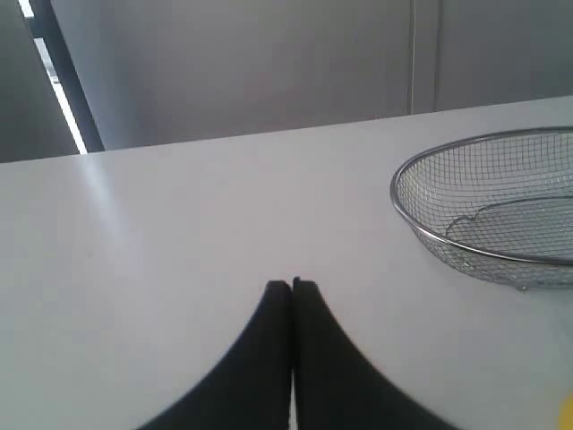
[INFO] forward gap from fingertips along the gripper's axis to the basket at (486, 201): 13.6 inches
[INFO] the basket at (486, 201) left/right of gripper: right
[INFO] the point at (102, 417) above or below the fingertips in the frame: below
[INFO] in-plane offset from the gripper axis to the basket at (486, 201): right: 8.5 inches, down: 4.0 inches
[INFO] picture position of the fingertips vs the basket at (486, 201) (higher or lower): lower
